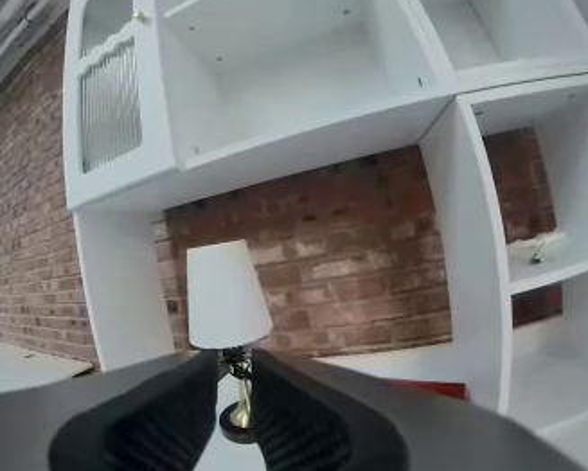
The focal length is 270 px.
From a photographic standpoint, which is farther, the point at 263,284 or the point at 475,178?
the point at 263,284

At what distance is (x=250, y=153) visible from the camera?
398 millimetres

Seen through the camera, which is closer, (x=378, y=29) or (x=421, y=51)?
(x=421, y=51)

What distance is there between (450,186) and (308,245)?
34.6 cm

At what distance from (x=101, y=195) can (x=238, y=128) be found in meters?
0.359

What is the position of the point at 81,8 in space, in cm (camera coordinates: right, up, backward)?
(-51.5, 59.0, -42.2)

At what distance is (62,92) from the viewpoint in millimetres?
861

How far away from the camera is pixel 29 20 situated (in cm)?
75.8

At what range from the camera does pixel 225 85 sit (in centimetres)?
62.3

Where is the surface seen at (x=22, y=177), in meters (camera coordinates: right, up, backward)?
(-1.381, 0.288, -0.950)

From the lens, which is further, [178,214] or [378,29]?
[178,214]

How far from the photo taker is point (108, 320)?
49.4 cm

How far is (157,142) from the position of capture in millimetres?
381

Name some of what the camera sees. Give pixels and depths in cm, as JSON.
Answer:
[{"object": "shelves", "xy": [374, 9], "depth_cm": 42.8}, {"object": "lamp", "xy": [227, 293], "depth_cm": 43.8}]

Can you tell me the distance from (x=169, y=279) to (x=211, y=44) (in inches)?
25.98

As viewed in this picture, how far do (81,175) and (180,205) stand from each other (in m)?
0.330

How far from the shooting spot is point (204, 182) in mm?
510

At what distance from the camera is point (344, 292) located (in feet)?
2.182
